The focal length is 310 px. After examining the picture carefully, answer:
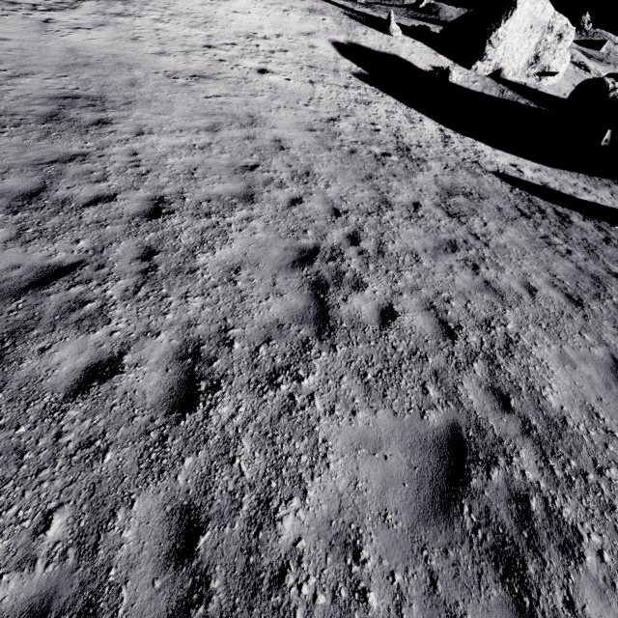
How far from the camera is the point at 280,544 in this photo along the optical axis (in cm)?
265

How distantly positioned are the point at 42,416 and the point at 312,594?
3.00 m

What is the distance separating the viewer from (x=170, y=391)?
3480mm

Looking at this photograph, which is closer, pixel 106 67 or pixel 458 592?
pixel 458 592

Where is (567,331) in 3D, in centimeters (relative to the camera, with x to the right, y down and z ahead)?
(497, 44, 595)

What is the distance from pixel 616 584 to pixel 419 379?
2510 mm

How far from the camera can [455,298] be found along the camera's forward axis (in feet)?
19.7

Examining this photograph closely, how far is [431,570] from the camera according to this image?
107 inches

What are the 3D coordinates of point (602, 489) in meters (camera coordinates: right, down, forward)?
(3.37, 2.07, 3.55)

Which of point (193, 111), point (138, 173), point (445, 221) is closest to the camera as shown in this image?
point (138, 173)

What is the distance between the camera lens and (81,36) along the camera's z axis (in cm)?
1281

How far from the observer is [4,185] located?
5.71 meters

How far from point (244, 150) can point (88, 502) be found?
9301 millimetres

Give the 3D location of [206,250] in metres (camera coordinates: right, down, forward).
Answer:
(-1.83, -1.04, 5.51)

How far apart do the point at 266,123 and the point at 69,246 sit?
9.27 meters

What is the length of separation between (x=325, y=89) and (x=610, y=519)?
20932 millimetres

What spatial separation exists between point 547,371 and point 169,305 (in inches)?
233

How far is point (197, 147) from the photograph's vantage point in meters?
8.67

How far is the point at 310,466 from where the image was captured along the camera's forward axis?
316 cm

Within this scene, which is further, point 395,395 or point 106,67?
point 106,67

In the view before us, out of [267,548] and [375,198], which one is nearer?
[267,548]

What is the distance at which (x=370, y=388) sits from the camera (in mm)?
4031

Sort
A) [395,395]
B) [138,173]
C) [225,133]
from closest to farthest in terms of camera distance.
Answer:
[395,395] → [138,173] → [225,133]
